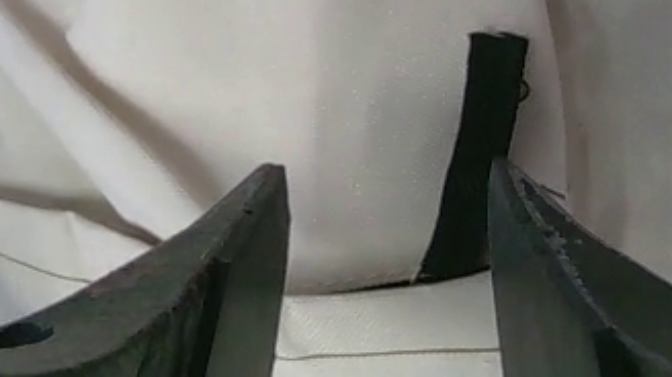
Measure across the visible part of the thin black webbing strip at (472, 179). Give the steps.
Physical span ≈ 4.8 cm
Edge pixels: (451, 278), (505, 34)
Span in the image = √((505 - 451)² + (278 - 34)²) = 250 px
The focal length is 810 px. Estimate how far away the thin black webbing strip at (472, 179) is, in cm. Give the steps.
Depth = focal length · physical span / span in the image = 810 · 4.8 / 250 = 15.6 cm
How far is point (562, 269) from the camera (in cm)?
9.4
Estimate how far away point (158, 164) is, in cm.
18.7
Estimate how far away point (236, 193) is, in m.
0.12
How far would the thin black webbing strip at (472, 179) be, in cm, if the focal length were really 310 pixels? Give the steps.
Depth = focal length · physical span / span in the image = 310 · 4.8 / 250 = 6.0 cm
